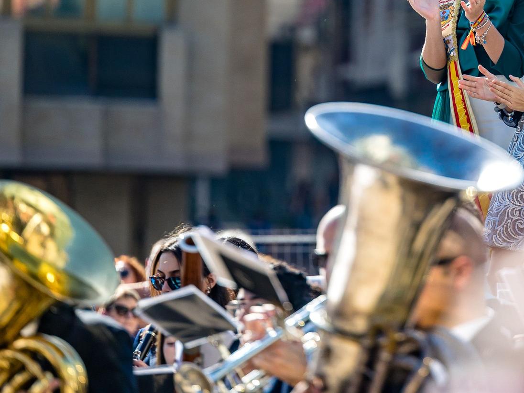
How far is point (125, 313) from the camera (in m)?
15.34
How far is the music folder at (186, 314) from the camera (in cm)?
992.3
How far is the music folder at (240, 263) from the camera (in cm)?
945.3
